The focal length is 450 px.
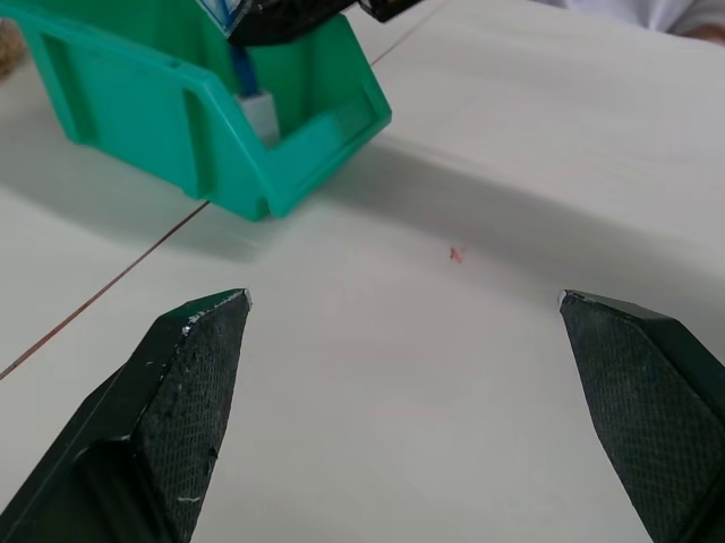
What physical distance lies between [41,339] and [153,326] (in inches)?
5.97

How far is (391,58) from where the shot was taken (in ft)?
1.30

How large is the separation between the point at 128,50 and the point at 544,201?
9.31 inches

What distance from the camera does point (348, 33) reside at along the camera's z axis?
9.58 inches

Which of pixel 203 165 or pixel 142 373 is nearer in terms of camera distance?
pixel 142 373

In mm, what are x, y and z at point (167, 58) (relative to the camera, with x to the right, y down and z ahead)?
(-84, -92, 191)

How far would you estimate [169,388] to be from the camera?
6.4 centimetres

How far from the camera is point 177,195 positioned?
0.812 ft

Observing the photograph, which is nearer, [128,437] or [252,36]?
[128,437]

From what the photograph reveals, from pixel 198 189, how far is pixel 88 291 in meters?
0.07

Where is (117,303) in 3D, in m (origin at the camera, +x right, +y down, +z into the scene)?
(-0.111, 0.014, 0.200)

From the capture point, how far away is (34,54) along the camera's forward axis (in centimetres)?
22.7

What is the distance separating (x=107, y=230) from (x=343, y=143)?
131 millimetres

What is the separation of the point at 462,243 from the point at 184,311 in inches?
7.38

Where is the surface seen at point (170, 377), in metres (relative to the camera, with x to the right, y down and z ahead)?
(-0.028, 0.015, 0.065)

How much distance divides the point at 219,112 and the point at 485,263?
0.15m

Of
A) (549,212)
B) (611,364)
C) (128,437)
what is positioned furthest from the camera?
(549,212)

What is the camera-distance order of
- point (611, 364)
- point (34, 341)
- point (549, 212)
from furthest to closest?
1. point (549, 212)
2. point (34, 341)
3. point (611, 364)

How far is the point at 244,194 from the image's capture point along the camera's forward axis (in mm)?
225

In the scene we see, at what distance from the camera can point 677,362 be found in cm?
6.6

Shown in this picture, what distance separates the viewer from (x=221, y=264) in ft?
0.73

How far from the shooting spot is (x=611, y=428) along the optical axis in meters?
0.08

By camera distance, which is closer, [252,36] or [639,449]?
[639,449]
